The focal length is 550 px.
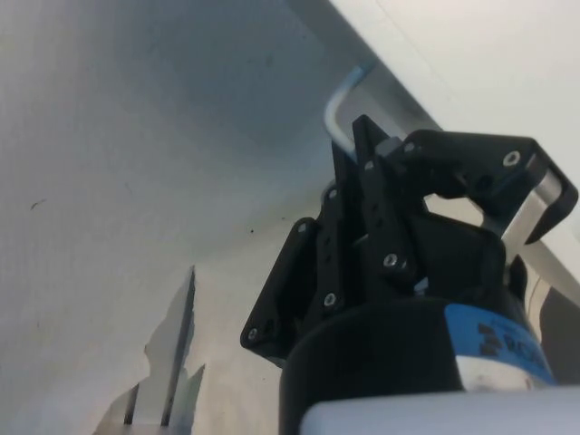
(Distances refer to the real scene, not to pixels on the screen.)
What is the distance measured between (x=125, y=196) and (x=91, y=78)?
10.7 cm

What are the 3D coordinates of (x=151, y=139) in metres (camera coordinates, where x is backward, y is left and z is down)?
(-0.497, 0.126, -0.079)

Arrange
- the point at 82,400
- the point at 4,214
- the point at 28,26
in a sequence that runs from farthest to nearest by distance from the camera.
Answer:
1. the point at 82,400
2. the point at 4,214
3. the point at 28,26

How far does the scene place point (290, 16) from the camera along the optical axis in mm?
482

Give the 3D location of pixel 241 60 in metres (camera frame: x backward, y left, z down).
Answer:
(-0.487, 0.044, -0.147)

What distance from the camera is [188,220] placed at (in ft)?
1.75

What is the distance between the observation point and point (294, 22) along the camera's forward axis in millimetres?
484

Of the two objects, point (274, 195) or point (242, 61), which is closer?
point (242, 61)

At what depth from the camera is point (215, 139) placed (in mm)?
508

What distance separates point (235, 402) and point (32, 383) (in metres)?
0.21

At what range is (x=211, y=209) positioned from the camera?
533 mm

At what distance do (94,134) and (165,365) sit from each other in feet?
0.83

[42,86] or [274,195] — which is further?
[274,195]

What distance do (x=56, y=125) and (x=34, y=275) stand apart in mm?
145

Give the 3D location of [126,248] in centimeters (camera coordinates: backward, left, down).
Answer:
(-53.0, 15.9, 2.1)

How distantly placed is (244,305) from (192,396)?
12.3cm

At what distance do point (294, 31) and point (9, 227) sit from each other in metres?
0.31

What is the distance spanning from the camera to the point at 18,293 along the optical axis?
1.723 ft

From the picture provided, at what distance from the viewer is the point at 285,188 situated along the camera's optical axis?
0.54 meters

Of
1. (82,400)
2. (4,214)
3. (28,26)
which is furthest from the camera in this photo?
(82,400)

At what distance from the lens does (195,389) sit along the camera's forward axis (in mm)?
602

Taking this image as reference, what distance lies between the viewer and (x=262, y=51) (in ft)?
1.60

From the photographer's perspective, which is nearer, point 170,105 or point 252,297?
point 170,105
